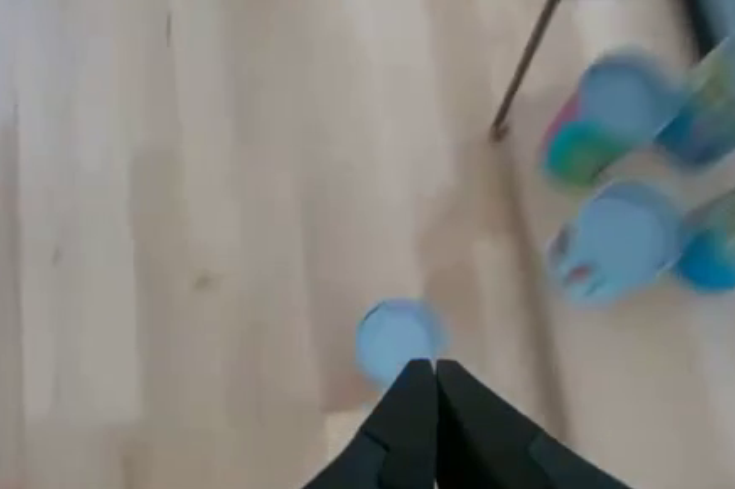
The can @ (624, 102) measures 0.055 meters across.
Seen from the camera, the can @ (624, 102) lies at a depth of 0.363 meters.
